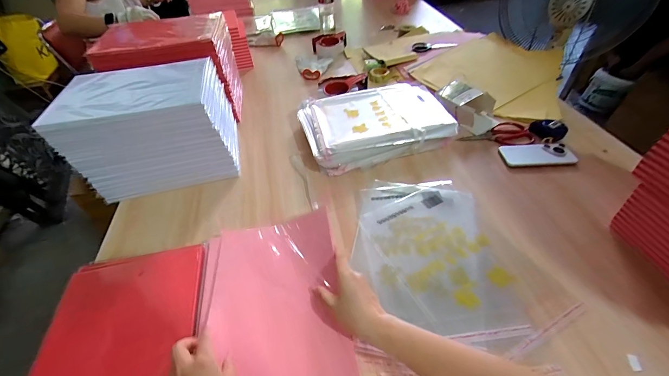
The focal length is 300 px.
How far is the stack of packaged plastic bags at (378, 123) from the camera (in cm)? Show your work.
Opposite edges: (309, 145), (445, 108)
Physical span ≈ 38.8 cm
Span in the image = √((445 − 309)² + (145 − 108)²) = 141 px
Depth = focal length × physical span ÷ span in the image = 300 × 38.8 ÷ 141 = 82.6 cm
